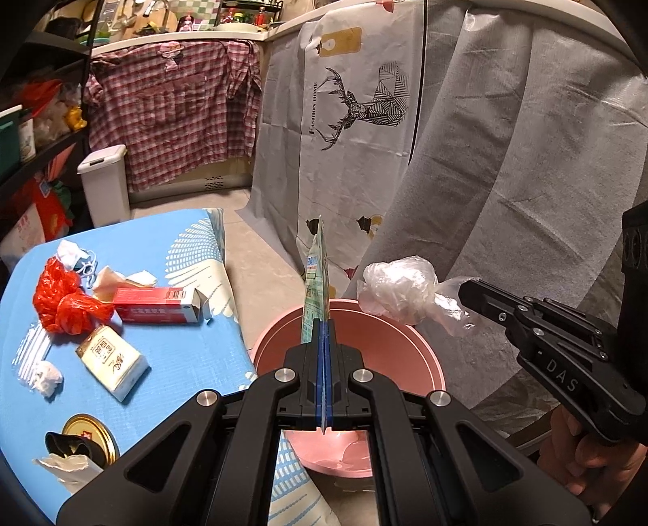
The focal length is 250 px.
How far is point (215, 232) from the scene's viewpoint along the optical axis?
0.429 m

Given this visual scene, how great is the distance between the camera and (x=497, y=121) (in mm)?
225

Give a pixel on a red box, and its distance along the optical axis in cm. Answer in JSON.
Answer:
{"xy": [158, 305], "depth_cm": 21.6}

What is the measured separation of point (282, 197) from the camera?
800 mm

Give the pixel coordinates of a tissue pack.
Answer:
(111, 360)

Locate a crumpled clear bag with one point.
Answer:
(395,293)

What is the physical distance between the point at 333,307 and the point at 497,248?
25.0 centimetres

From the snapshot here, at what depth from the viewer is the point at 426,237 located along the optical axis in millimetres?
340

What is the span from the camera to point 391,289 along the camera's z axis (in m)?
0.185

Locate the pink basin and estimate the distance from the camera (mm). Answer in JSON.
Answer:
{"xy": [420, 344], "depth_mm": 327}

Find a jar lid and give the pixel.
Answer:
(87, 431)

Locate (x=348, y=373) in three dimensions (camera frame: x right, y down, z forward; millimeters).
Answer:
(9, 40, 84)

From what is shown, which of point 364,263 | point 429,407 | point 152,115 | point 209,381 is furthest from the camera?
point 152,115

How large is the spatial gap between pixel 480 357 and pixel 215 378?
33.9 cm

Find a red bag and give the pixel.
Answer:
(60, 304)

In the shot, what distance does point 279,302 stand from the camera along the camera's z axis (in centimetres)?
71.0

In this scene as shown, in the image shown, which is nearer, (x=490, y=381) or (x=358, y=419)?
(x=358, y=419)

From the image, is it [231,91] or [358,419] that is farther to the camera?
[231,91]

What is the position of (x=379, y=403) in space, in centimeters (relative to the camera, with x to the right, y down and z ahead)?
(1.6, 4.2, 6.5)

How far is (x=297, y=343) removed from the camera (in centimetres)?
36.1

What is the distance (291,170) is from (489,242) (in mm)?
555

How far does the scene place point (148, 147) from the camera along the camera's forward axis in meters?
0.788

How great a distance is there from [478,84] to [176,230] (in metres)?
0.513
